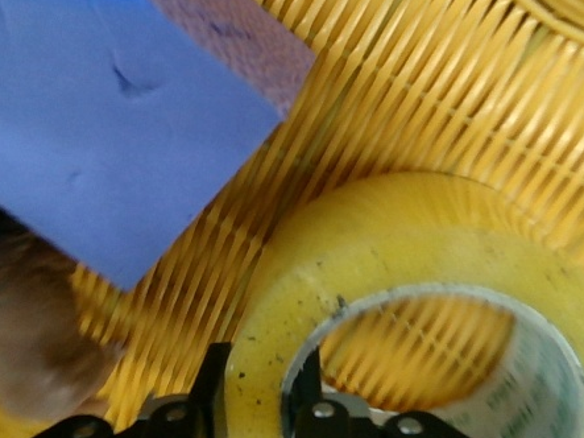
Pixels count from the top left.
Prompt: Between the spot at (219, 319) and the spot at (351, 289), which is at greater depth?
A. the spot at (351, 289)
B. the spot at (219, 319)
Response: B. the spot at (219, 319)

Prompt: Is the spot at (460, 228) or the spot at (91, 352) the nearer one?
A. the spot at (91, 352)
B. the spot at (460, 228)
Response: B. the spot at (460, 228)

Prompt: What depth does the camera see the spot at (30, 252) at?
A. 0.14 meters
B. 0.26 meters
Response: A. 0.14 meters

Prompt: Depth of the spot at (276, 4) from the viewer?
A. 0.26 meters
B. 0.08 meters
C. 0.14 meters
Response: C. 0.14 meters

